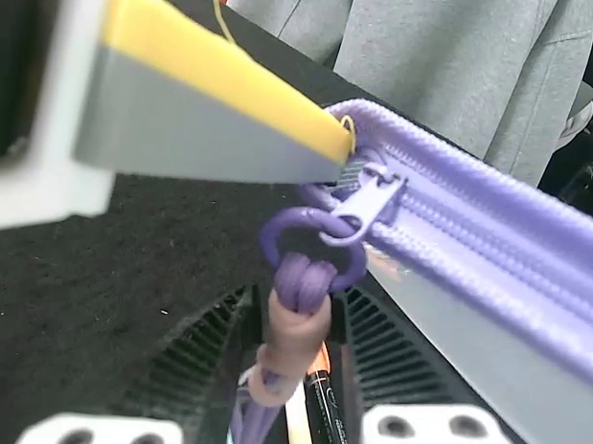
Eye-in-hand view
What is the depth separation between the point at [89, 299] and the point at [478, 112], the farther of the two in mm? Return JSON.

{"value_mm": 368}

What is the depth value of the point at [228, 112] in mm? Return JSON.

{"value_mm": 67}

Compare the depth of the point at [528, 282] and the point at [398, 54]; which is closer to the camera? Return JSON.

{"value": "point at [528, 282]"}

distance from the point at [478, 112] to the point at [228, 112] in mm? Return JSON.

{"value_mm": 632}

